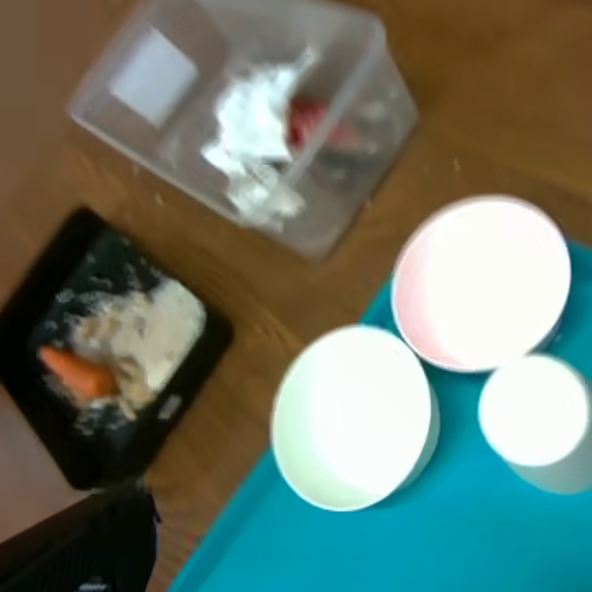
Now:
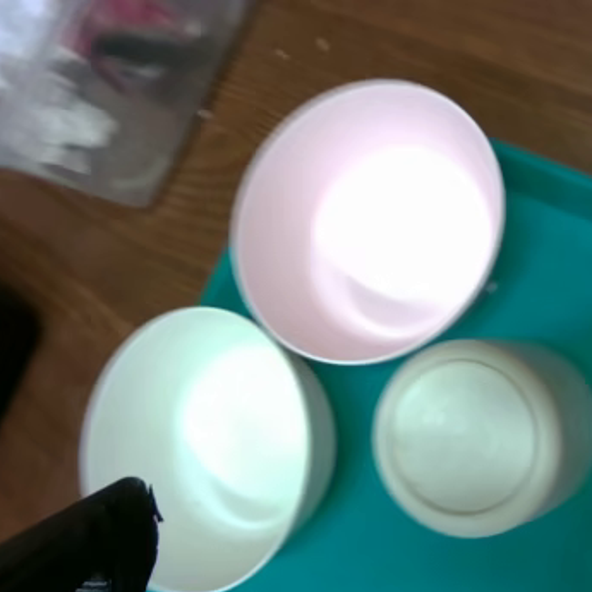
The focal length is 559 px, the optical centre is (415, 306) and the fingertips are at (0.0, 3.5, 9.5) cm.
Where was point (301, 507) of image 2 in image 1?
[418, 458]
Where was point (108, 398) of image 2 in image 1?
[294, 378]
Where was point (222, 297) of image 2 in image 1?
[378, 318]
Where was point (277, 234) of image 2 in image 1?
[419, 284]
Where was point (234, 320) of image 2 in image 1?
[384, 334]
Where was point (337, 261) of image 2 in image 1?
[455, 307]
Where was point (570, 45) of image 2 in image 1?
out of view
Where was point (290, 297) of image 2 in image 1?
[425, 323]
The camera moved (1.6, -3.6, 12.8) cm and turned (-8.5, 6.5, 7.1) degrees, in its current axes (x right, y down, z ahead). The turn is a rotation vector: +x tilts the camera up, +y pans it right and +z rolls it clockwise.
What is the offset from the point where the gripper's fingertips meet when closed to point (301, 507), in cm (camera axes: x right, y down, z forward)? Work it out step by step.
Same point in image 1: (418, 458)
Lens distortion: small
Corrected for the turn = (418, 458) rotated by (8.5, -6.5, -7.1) degrees = (369, 375)
Disparity in y = 375 - 507 = -132 px
Pixels from centre = 375 - 306 = 69 px
Depth = (focal length × move down - pixels from centre × move ahead) / disparity = (559 × (-3.6) - 69 × 12.8) / (-132) = (-2012.4 - 883.2) / (-132) = -2895.6 / (-132) = 21.9 cm
Right of the camera = (x - centre x) × depth / focal length = (301 - 415) × 21.9 / 559 = -4.5 cm
Down from the camera = (y - centre y) × depth / focal length = (507 - 306) × 21.9 / 559 = 7.9 cm
Offset = (right, down, depth) - fingertips = (-4.5, 7.9, 21.9) - (0.0, 3.5, 9.5) = (-4.5, 4.4, 12.4) cm
Is that point where the fingertips would close? no
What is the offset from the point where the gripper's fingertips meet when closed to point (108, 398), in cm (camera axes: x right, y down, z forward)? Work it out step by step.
Same point in image 1: (294, 378)
Lens distortion: small
Corrected for the turn = (294, 378) rotated by (8.5, -6.5, -7.1) degrees = (232, 314)
Disparity in x = 232 - 108 = 124 px
Pixels from centre = 232 - 415 = -183 px
Depth = (focal length × move right - pixels from centre × move ahead) / disparity = (559 × 1.6 - (-183) × 12.8) / 124 = (894.4 - (-2342.4)) / 124 = 3236.8 / 124 = 26.1 cm
Right of the camera = (x - centre x) × depth / focal length = (108 - 415) × 26.1 / 559 = -14.3 cm
Down from the camera = (y - centre y) × depth / focal length = (398 - 306) × 26.1 / 559 = 4.3 cm
Offset = (right, down, depth) - fingertips = (-14.3, 4.3, 26.1) - (0.0, 3.5, 9.5) = (-14.3, 0.8, 16.6) cm
Is that point where the fingertips would close? no
